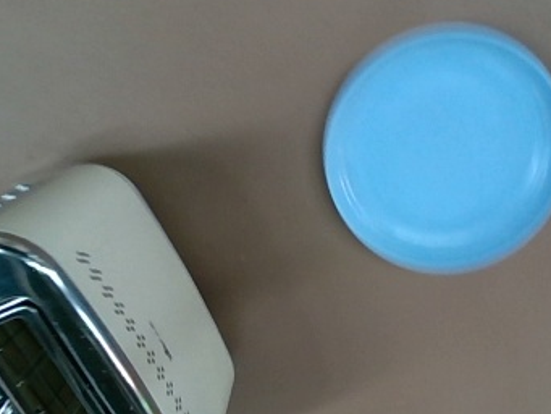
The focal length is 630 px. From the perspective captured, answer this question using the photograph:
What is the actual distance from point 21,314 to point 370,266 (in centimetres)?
28.7

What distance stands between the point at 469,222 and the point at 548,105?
11.5 centimetres

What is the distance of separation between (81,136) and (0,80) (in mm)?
73

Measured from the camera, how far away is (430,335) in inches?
22.29

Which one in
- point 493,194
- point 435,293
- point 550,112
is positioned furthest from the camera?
point 435,293

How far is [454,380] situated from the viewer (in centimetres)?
58.0

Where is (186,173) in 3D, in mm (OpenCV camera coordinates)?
(-72, -27, 535)

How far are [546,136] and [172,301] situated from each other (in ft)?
1.061

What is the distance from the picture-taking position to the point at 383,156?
511 millimetres

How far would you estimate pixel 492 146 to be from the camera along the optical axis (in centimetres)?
49.9

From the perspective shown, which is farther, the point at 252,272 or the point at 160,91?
the point at 252,272

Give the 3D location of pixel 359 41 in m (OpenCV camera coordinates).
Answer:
(0.067, -0.130, 0.490)

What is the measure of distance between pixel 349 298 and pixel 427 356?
0.315 feet

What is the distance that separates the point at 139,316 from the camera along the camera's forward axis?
430 millimetres

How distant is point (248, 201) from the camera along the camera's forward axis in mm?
539

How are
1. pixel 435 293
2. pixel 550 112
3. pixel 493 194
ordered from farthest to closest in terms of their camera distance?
pixel 435 293, pixel 493 194, pixel 550 112

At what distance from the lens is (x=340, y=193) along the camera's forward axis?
0.511m

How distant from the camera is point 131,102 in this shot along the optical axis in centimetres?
52.0

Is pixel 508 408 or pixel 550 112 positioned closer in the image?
pixel 550 112

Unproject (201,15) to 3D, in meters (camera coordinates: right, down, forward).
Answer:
(-0.056, -0.148, 0.495)

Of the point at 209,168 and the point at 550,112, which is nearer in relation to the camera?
the point at 550,112

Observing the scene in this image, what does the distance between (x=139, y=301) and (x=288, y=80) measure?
20.5 cm

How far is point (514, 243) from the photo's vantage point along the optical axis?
20.16 inches
